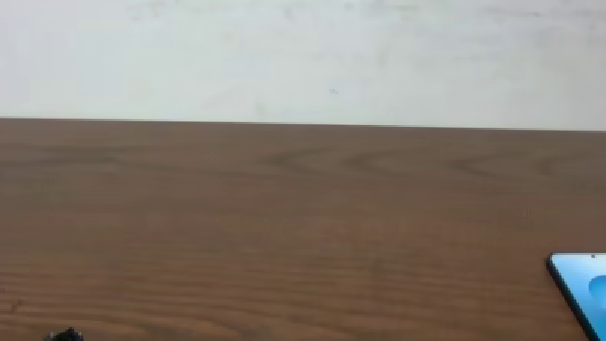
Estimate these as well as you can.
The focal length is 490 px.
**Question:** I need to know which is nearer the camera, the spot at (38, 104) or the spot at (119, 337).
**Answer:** spot at (119, 337)

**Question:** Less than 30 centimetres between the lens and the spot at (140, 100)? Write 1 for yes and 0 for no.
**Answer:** 0

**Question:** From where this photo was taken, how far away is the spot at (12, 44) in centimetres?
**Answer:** 59.8

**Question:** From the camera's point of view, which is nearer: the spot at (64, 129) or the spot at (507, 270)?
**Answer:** spot at (507, 270)

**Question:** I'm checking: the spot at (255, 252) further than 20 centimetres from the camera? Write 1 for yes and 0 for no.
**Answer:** 1

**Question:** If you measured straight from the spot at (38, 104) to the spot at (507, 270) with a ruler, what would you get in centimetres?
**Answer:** 57.8

